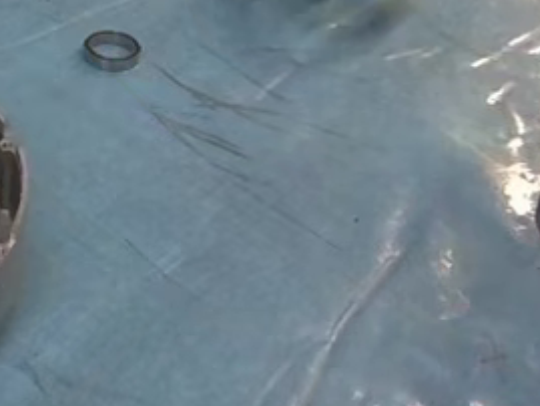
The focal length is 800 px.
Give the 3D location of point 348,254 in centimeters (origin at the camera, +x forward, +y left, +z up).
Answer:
(24.0, -2.3, -1.5)

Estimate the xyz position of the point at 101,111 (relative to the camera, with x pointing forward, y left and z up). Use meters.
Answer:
(0.263, 0.056, 0.031)

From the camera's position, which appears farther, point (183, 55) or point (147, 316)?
point (183, 55)

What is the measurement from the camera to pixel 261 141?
26.9 centimetres

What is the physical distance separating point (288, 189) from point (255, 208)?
0.049 ft

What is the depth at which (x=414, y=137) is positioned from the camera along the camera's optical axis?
0.29 metres

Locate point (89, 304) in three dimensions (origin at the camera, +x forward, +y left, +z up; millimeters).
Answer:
(206, 47, -26)

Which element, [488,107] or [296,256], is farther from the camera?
[488,107]

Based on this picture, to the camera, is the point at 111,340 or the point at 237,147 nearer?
the point at 111,340

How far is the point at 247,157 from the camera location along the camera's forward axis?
261mm

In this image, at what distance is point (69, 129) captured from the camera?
25.3 cm

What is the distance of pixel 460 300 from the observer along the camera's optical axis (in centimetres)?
23.8

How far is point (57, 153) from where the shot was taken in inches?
9.61

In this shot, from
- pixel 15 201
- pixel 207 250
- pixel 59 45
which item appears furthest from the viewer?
pixel 59 45

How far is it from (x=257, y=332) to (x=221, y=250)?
2.9 cm

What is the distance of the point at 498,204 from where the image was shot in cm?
27.5

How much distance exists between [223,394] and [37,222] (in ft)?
0.24

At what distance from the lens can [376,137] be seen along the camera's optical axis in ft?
0.94

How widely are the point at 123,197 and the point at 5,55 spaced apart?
3.22 inches

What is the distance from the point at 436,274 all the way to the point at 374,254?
0.062ft

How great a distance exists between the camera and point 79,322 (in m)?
0.20

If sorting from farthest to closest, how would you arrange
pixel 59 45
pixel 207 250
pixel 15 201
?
pixel 59 45 → pixel 207 250 → pixel 15 201

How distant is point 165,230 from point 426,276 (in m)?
0.08
